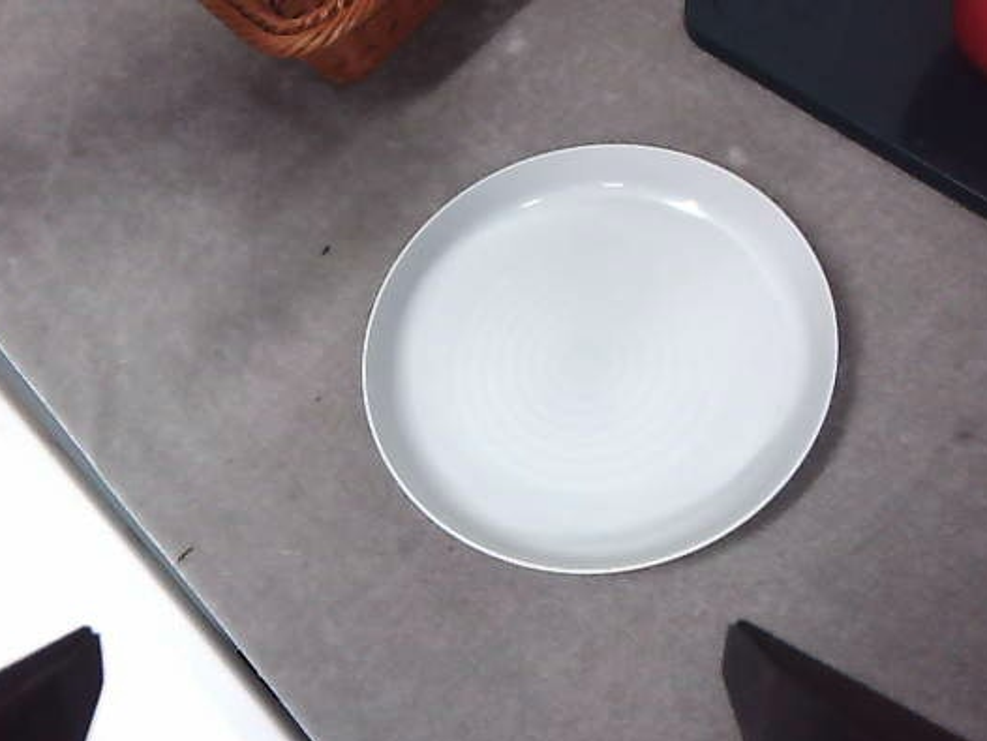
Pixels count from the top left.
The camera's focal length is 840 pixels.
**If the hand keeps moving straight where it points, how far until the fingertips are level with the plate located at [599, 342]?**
Approx. 24.0 cm.

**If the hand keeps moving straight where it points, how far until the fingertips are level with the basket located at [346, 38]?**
Approx. 33.6 cm.

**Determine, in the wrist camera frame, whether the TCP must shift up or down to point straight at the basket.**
Looks like up.

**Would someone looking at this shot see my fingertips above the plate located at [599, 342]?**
No.

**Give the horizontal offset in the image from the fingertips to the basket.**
About 3.1 cm left.

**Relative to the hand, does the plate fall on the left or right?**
Confirmed: right.

